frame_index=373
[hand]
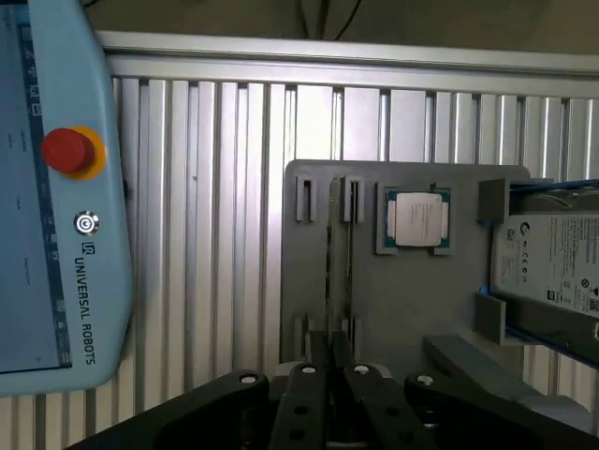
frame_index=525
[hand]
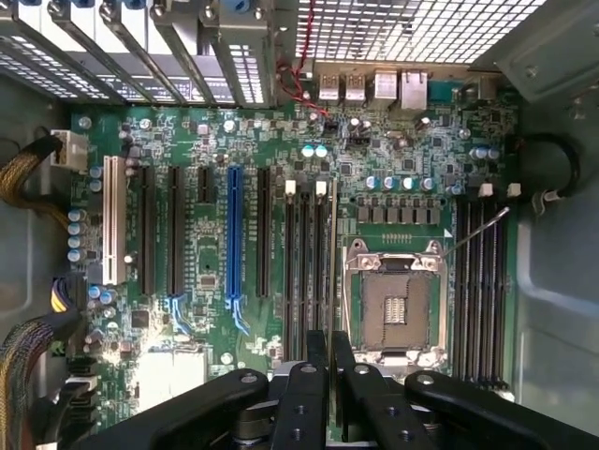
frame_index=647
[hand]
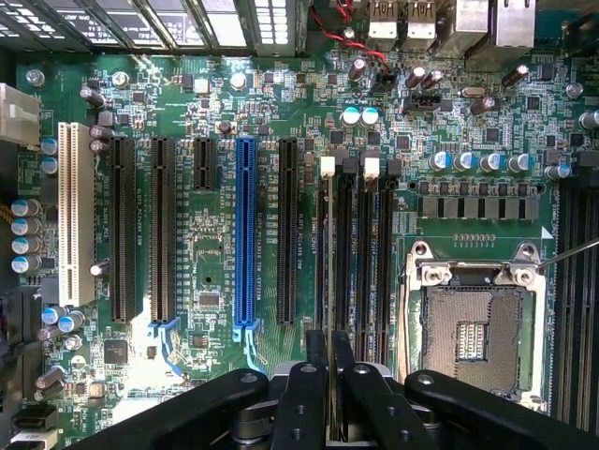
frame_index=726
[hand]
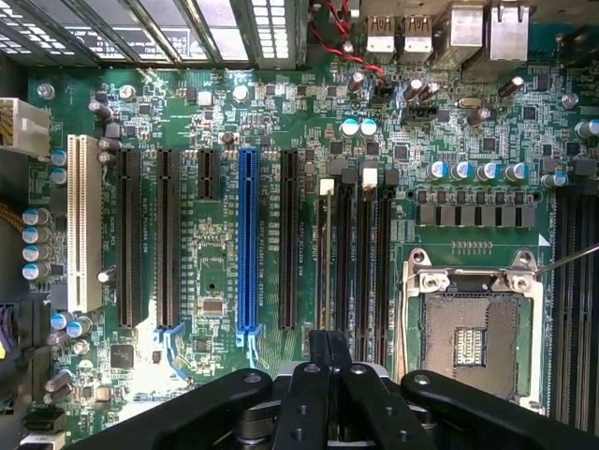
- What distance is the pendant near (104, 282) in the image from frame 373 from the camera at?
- 0.264 m
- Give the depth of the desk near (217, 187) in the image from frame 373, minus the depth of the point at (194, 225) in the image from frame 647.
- 0.120 m
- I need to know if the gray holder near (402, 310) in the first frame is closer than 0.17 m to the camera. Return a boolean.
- false
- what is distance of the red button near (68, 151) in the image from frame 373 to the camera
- 0.238 m
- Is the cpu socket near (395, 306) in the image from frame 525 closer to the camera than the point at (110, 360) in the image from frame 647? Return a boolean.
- false
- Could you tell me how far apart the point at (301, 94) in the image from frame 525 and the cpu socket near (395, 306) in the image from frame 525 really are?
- 0.162 m
